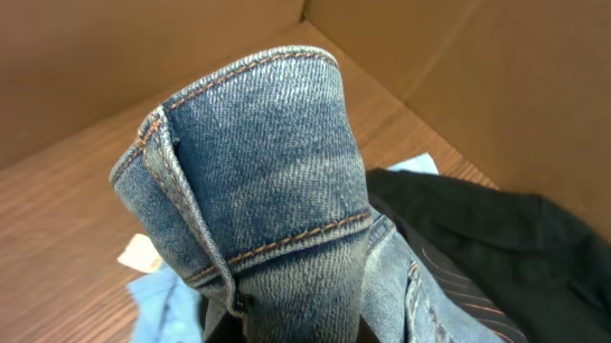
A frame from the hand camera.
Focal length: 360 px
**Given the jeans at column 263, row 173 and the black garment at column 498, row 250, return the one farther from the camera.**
The black garment.

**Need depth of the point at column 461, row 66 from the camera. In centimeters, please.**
33.9 centimeters.

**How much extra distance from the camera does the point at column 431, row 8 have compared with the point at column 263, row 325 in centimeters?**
26.1 centimeters.

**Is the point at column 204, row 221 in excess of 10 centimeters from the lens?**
Nope.

